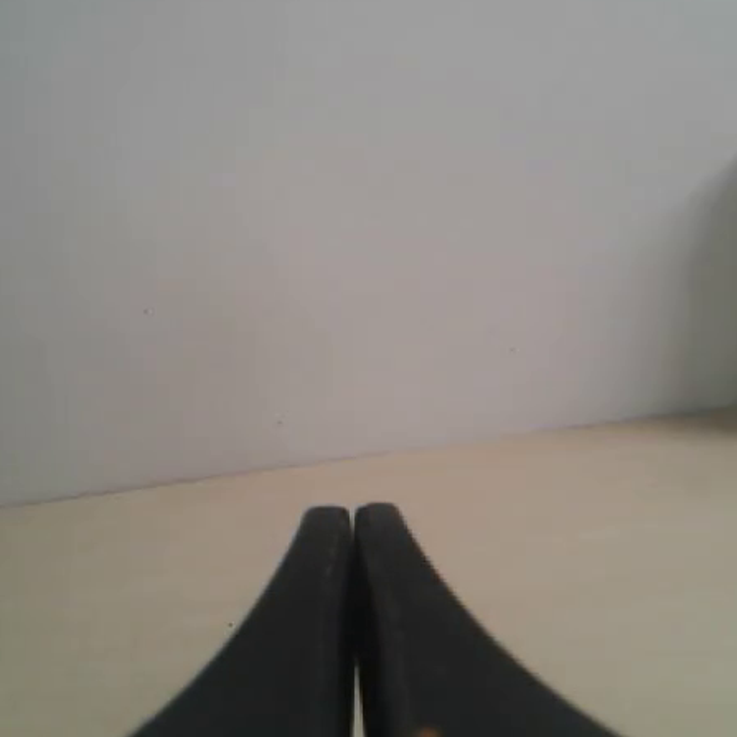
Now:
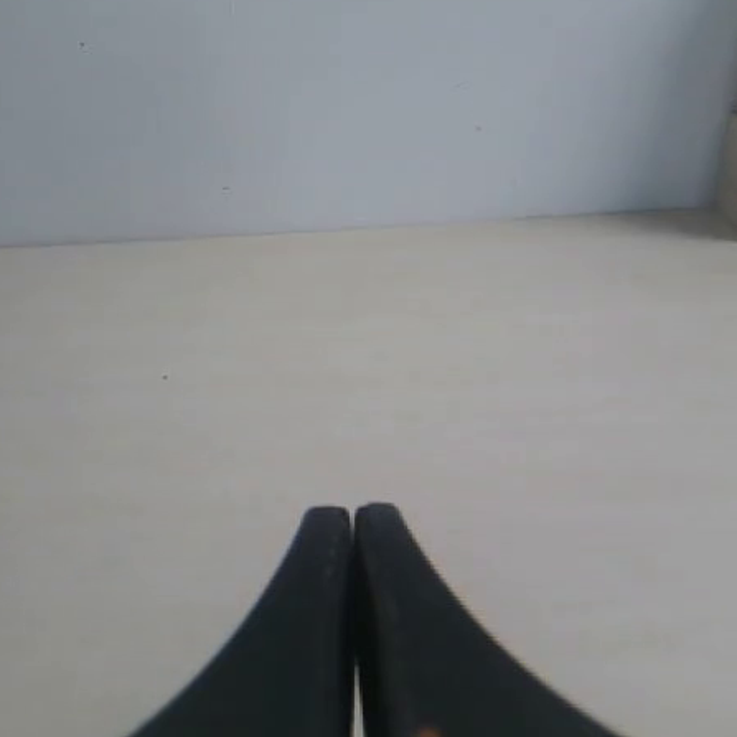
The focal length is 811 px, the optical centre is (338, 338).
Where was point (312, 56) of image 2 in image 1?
[351, 301]
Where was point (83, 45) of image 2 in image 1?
[146, 310]
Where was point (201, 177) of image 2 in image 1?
[256, 415]
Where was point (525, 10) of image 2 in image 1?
[540, 245]
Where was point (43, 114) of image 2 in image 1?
[111, 372]
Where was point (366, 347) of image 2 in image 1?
hidden
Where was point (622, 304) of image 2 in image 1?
[678, 513]
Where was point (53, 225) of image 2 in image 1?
[119, 471]
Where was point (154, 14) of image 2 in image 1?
[208, 278]
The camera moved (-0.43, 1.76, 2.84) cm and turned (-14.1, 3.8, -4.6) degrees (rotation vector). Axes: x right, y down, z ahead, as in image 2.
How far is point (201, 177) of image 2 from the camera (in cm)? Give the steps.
Match in image 1: (256, 415)
Lens distortion: small
Corrected for the turn = (256, 415) rotated by (14.1, -3.8, 4.6) degrees = (202, 205)
Shift in y = 205 − 177 = 28 px
Pixels from centre = 205 − 338 = -133 px
Depth = (focal length × move down − pixels from centre × move ahead) / shift = (811 × 1.76 − (-133) × 2.84) / 28 = (1427.36 − (-377.72)) / 28 = 1805.08 / 28 = 64.5 cm
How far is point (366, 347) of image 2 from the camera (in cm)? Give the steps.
Match in image 1: hidden, so can't triangulate
Depth ≈ 51.7 cm
